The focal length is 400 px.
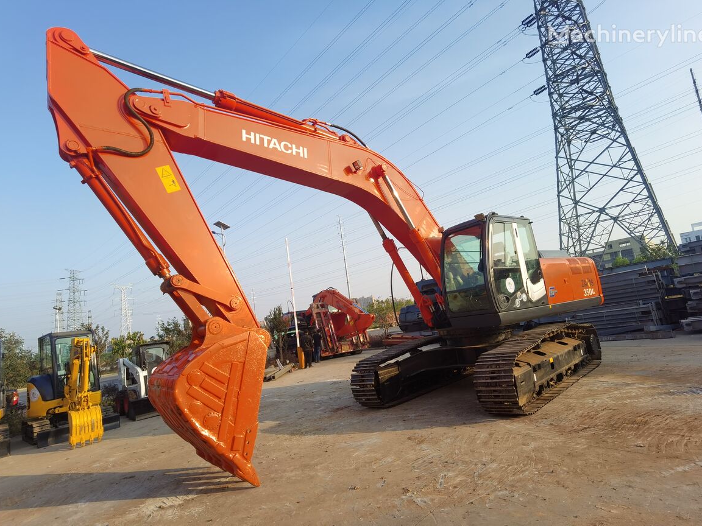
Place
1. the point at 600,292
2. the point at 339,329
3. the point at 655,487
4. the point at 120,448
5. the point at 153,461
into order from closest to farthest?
the point at 655,487 → the point at 153,461 → the point at 120,448 → the point at 600,292 → the point at 339,329

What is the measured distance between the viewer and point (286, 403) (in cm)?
804

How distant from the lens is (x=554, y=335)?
270 inches

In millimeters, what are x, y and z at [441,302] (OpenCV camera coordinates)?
(1509, 657, 6610)

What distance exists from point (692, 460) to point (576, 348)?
164 inches

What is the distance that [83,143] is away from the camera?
3.56 meters

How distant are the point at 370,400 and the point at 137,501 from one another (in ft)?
11.1

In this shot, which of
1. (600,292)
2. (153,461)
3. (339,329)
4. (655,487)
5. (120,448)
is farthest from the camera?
(339,329)

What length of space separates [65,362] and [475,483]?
9759 mm

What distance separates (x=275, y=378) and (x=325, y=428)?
298 inches

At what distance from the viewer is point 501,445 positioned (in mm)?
4059

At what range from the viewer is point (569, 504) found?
9.06 ft

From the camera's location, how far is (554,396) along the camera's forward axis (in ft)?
18.4

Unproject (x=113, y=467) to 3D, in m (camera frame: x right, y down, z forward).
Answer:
(-3.19, 2.75, 5.34)

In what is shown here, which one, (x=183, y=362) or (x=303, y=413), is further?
(x=303, y=413)

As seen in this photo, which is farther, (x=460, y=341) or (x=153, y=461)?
(x=460, y=341)

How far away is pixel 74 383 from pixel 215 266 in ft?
21.0

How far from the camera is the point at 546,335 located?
5974 mm

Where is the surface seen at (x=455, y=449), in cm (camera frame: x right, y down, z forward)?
(108, 193, 410)

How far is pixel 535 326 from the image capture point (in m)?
7.72

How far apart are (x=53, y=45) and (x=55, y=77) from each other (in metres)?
0.35

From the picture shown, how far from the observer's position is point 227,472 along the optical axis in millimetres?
3929

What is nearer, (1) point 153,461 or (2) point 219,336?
(2) point 219,336
